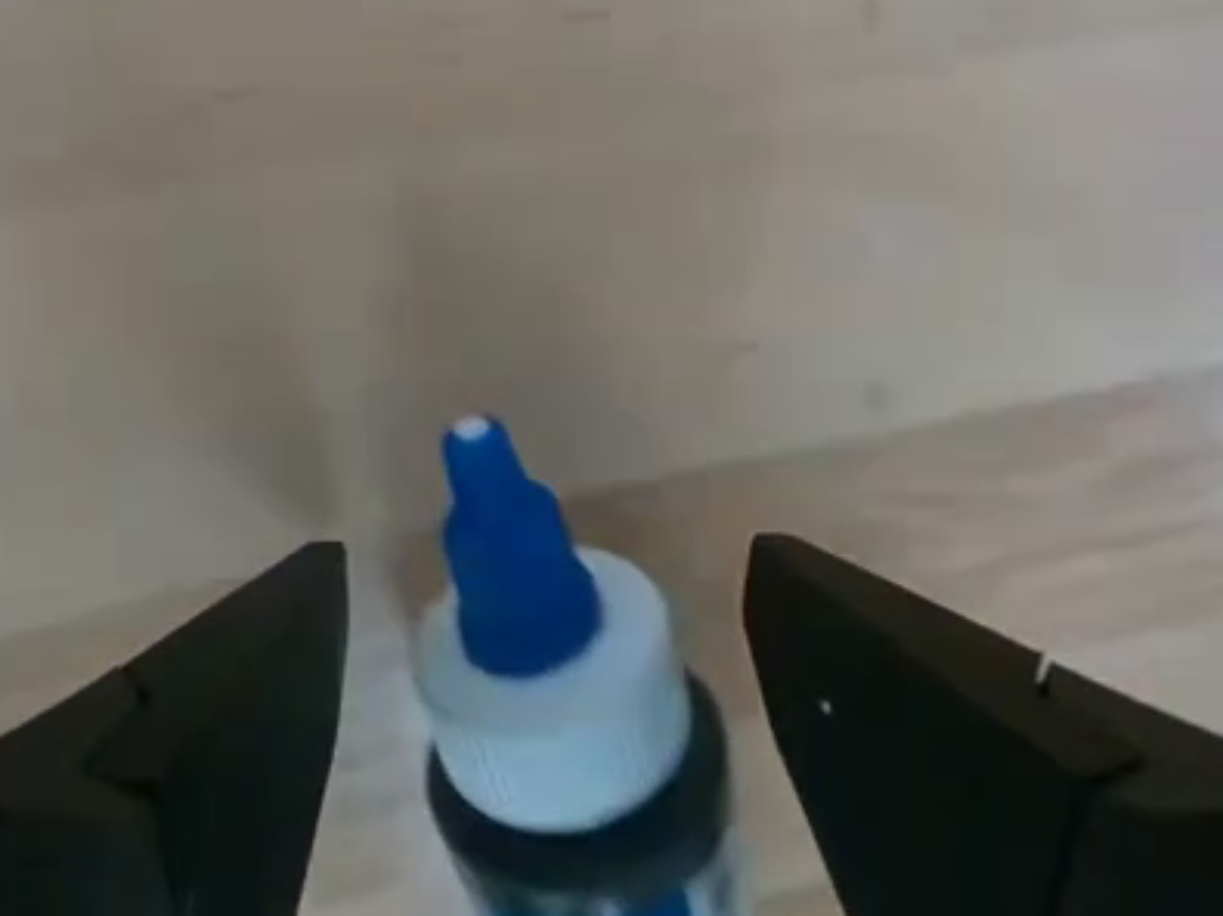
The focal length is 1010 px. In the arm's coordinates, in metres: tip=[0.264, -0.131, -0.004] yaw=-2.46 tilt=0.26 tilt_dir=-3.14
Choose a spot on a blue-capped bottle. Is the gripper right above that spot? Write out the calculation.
Blue-capped bottle: pixel (580, 753)
Going straight down, the gripper lands at: (560, 576)
Error right in the picture ~ -0.005 m
Error up in the picture ~ 0.000 m
Picture right, in the arm's axes = (cos(yaw), sin(yaw)) = (cos(-2.46), sin(-2.46)) = (-0.777, -0.630)
Picture up, in the arm's axes = (-sin(yaw), cos(yaw)) = (0.630, -0.777)
Move = error right * picture right + error up * picture up = -0.005 * (-0.777, -0.630) + 0.000 * (0.630, -0.777) = (0.004, 0.003) m
Goal = tip + move = (0.264, -0.131) + (0.004, 0.003) = (0.268, -0.128) m
Distance to move = sqrt(0.004**2 + 0.003**2) = 0.005 m
Lined up (within 0.02 m)? 0.005 < 0.02, so yes
